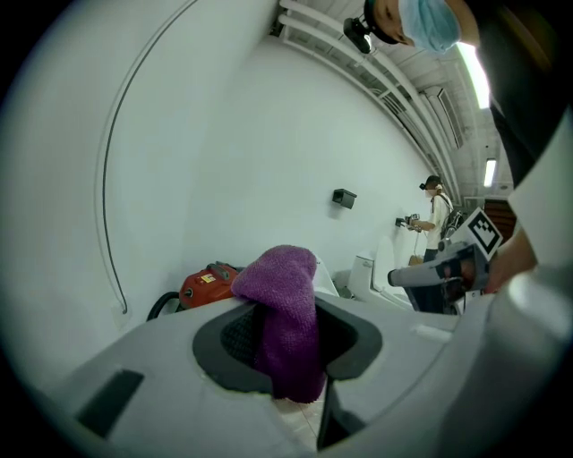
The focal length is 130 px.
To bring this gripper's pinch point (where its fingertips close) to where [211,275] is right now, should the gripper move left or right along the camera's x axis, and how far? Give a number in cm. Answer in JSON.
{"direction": "left", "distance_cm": 37.1}

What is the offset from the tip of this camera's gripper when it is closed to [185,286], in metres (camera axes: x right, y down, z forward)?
(-0.447, 0.207, 0.368)

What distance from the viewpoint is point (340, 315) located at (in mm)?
64

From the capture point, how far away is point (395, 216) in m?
1.487

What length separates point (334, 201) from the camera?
1104 millimetres

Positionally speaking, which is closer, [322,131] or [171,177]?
[171,177]

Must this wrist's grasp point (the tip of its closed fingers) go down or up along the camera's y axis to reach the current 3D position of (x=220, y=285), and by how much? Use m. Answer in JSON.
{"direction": "down", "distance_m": 0.210}

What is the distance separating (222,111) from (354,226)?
145.4 cm

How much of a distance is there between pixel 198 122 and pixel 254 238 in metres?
0.795

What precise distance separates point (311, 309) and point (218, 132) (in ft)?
3.428

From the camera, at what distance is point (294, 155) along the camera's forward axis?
932 millimetres

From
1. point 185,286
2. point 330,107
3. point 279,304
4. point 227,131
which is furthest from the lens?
point 330,107

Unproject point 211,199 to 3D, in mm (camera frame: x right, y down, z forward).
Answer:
(-474, -171, 780)

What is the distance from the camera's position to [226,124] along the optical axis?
0.733 m

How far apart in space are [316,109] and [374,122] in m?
0.876

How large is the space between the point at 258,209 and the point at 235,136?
0.526 meters

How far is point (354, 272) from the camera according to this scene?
1.030 m

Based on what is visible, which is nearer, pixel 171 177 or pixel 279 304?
pixel 279 304

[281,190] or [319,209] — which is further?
[319,209]

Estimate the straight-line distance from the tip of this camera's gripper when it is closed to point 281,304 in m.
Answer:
0.040

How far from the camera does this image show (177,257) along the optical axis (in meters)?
0.716

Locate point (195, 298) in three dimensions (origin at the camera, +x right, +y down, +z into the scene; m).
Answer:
(-0.372, 0.292, 0.451)

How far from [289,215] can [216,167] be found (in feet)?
1.944

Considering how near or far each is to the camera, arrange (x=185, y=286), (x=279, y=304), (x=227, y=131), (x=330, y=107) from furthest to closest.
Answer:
(x=330, y=107) → (x=227, y=131) → (x=185, y=286) → (x=279, y=304)

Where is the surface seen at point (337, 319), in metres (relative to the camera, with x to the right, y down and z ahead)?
(0.028, 0.051, 0.062)

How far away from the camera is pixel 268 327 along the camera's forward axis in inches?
3.07

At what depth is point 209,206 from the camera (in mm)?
778
